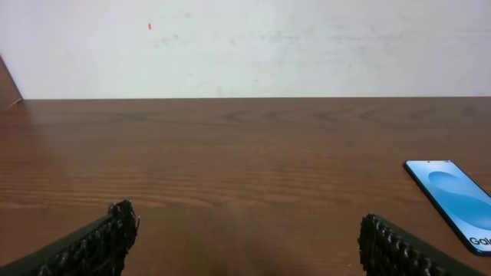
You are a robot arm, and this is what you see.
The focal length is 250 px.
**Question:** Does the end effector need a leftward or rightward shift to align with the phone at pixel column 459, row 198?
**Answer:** Right, as far as I can tell.

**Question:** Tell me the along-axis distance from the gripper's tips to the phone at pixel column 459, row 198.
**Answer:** 18.1 cm or so.

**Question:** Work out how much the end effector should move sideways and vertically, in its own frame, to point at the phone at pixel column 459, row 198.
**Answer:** Go 27.4 cm right and 13.8 cm down.

